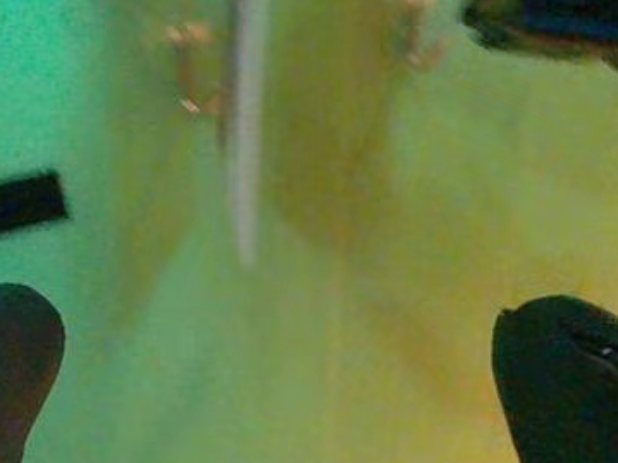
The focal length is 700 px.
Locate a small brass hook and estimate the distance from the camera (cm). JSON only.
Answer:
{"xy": [190, 43], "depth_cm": 23.0}

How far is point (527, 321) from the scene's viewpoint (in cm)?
9.4

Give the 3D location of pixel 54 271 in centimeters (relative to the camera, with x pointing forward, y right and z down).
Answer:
(23.0, -8.6, 1.3)

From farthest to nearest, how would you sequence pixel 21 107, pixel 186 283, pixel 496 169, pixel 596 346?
pixel 496 169, pixel 186 283, pixel 21 107, pixel 596 346

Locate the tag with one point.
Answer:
[250, 86]

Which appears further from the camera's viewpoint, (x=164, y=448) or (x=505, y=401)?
(x=164, y=448)

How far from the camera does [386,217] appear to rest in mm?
310

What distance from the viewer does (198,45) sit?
9.14 inches

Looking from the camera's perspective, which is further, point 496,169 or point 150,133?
point 496,169

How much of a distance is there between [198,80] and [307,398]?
0.516 ft

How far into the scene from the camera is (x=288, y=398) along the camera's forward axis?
31.4cm

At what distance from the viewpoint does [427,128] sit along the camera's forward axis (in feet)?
1.001

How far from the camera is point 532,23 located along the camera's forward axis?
16.1 cm

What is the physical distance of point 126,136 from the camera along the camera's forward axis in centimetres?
22.9

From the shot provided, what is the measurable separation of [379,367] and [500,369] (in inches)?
9.72

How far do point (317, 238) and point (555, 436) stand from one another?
0.207 m

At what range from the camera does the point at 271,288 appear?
0.285 meters

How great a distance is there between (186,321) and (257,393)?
0.183ft

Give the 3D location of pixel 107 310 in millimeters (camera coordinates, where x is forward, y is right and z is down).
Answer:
(245, -72, 28)
